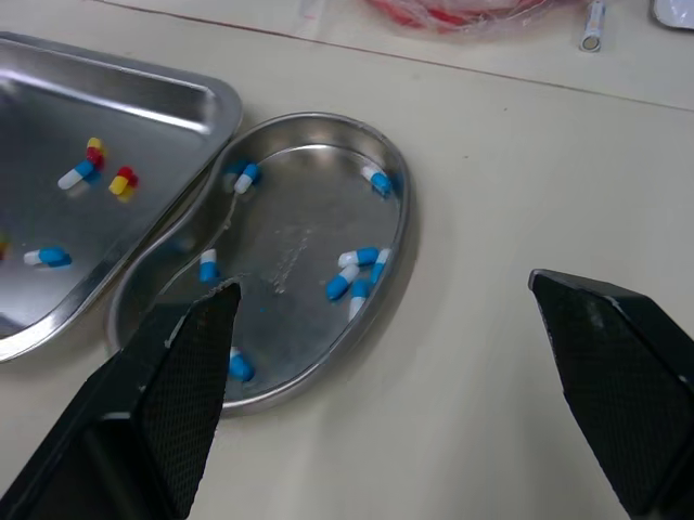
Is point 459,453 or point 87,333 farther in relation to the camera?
point 87,333

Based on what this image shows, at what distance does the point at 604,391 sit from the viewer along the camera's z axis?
0.075m

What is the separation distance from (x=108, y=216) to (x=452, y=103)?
22.5cm

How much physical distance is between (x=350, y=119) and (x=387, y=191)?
0.165ft

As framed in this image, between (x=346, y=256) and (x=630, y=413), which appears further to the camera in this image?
(x=346, y=256)

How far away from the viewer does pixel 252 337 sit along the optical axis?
0.194 m

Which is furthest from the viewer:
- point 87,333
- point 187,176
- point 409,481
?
point 187,176

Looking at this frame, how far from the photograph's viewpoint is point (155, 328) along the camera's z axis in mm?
69

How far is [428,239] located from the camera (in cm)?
21.6

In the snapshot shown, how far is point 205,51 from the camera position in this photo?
33.6 centimetres

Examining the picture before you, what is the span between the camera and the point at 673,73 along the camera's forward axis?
275 mm

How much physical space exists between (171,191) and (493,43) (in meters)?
0.251

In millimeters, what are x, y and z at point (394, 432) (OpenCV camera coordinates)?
(18, 67, 167)

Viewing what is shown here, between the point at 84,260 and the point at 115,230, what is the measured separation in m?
0.024

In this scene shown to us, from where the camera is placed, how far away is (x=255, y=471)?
163 mm

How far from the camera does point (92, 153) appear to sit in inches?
10.82

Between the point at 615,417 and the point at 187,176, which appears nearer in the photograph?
the point at 615,417

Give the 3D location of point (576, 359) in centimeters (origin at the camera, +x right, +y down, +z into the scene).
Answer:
(4.6, 1.9, 8.4)

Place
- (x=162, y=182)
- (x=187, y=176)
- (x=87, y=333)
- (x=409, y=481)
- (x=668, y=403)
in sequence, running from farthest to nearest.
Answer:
1. (x=162, y=182)
2. (x=187, y=176)
3. (x=87, y=333)
4. (x=409, y=481)
5. (x=668, y=403)

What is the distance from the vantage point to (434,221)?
222 millimetres

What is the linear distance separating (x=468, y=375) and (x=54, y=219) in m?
0.248

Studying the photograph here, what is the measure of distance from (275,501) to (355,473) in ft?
0.101

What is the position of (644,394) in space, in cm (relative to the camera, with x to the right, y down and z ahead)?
(4.6, 2.1, 6.5)
